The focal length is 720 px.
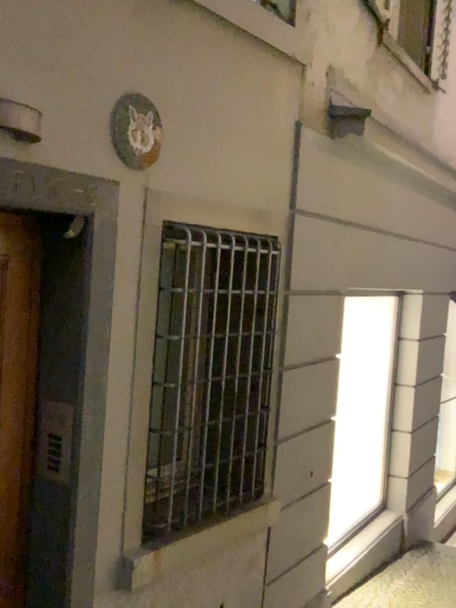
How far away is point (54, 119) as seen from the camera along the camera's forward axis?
2.45 metres

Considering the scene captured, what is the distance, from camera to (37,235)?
8.77ft

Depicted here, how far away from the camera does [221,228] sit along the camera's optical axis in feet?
10.9

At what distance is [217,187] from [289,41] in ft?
2.97

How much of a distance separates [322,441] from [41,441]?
2.25 meters

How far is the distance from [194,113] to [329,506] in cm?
283

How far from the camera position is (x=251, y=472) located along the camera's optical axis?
3.73 m

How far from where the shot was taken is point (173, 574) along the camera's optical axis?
327 cm

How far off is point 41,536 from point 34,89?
1.64 meters

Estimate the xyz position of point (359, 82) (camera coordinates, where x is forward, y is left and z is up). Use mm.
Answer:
(4506, -811, 1363)

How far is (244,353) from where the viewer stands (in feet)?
11.6

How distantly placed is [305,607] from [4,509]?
2464 millimetres

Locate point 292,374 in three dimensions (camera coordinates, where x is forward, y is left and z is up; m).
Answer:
(4.10, -0.36, -0.40)

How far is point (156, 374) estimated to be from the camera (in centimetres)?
297

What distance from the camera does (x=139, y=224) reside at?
2871mm

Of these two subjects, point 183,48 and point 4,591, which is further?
point 183,48

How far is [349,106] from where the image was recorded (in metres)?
4.31

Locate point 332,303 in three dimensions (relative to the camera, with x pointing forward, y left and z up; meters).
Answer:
(4.44, -0.64, 0.01)

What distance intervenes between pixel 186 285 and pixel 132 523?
40.1 inches

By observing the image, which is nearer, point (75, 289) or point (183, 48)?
point (75, 289)
